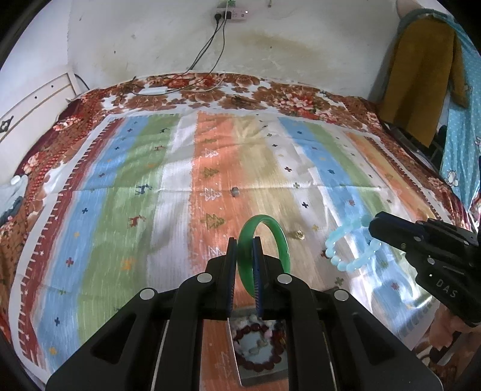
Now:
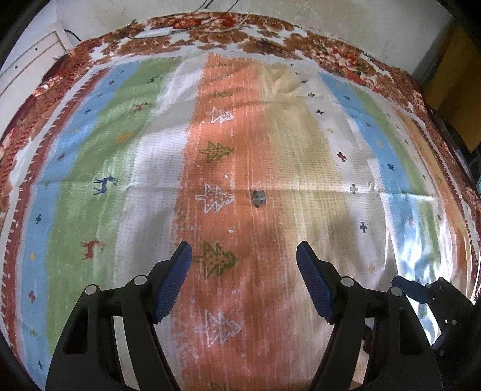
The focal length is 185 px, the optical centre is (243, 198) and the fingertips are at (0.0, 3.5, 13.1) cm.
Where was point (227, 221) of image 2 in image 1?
[218, 204]
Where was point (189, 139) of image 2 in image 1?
[193, 166]
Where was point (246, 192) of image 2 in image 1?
[228, 191]
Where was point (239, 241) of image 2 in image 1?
[226, 213]
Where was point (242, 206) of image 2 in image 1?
[226, 197]
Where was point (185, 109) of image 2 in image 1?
[188, 150]
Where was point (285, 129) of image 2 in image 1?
[250, 158]
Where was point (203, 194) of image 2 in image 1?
[204, 192]
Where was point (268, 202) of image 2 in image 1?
[240, 195]
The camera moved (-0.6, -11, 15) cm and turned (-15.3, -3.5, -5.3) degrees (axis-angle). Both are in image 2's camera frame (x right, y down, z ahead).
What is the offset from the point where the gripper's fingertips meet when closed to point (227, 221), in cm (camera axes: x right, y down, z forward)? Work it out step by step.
Same point in image 1: (218, 204)
Lens distortion: small
With the camera's turn undone = (218, 204) rotated by (15.3, 3.5, 5.3) degrees = (231, 152)
Disparity in y = 152 - 221 = -69 px
Pixels from centre = 152 - 198 = -46 px
Depth = (focal length × move down - pixels from centre × move ahead) / disparity = (185 × (-11) - (-46) × 15) / (-69) = (-2035 - (-690)) / (-69) = -1345 / (-69) = 19.5 cm
Right of the camera = (x - centre x) × depth / focal length = (227 - 243) × 19.5 / 185 = -1.7 cm
Down from the camera = (y - centre y) × depth / focal length = (221 - 198) × 19.5 / 185 = 2.4 cm
Offset = (right, down, depth) - fingertips = (-1.7, 2.4, 19.5) - (0.0, 3.5, 13.1) = (-1.7, -1.1, 6.4) cm
Between the fingers? no
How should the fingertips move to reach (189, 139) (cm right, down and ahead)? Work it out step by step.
Same point in image 1: (193, 166)
Lens distortion: small
With the camera's turn undone = (193, 166) rotated by (15.3, 3.5, 5.3) degrees = (207, 108)
Disparity in y = 108 - 139 = -31 px
Pixels from centre = 108 - 198 = -90 px
Depth = (focal length × move down - pixels from centre × move ahead) / disparity = (185 × (-11) - (-90) × 15) / (-31) = (-2035 - (-1350)) / (-31) = -685 / (-31) = 22.1 cm
Right of the camera ≈ -6.9 cm
Down from the camera ≈ -7.5 cm
Offset = (right, down, depth) - fingertips = (-6.9, -7.5, 22.1) - (0.0, 3.5, 13.1) = (-6.9, -11.0, 9.0) cm
Between the fingers? no
